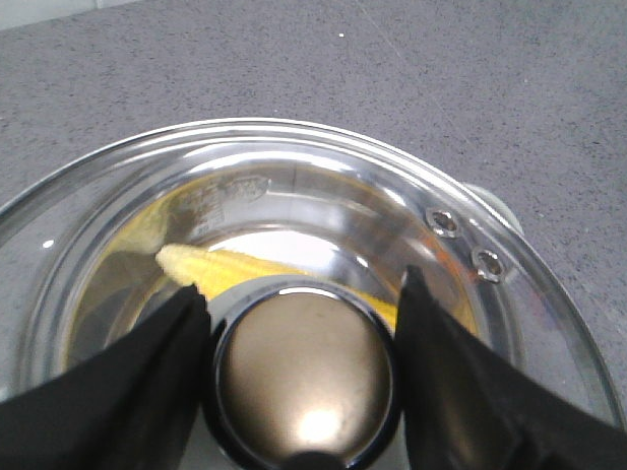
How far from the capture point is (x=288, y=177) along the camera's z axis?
0.726 feet

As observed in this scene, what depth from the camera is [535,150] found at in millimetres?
492

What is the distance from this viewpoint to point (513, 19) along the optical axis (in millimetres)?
592

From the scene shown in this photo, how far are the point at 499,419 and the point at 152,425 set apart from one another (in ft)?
0.18

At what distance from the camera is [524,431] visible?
0.226ft

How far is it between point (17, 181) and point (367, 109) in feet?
1.06

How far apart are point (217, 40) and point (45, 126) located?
19.4cm

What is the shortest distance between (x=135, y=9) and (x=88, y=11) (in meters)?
0.05

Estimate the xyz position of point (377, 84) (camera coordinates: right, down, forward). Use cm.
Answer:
(6.7, -15.8, 51.8)

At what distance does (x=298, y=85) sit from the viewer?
19.91 inches

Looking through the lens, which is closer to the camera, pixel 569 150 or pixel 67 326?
pixel 67 326

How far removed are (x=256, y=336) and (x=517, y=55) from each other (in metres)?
0.56

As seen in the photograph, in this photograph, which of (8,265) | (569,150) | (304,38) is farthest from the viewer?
(304,38)

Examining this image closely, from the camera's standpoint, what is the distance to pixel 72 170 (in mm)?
190

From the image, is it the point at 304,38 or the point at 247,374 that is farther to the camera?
the point at 304,38

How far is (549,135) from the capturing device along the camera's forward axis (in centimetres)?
50.4

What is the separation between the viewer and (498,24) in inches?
23.03

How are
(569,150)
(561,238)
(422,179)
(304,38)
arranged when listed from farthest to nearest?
(304,38)
(569,150)
(561,238)
(422,179)

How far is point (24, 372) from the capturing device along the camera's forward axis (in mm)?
178

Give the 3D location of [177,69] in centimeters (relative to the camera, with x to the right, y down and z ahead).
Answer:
(-13.8, -16.8, 50.0)

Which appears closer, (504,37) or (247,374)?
(247,374)

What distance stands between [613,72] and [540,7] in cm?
12.3

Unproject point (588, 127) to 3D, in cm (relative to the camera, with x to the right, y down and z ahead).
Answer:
(28.5, -11.2, 51.5)
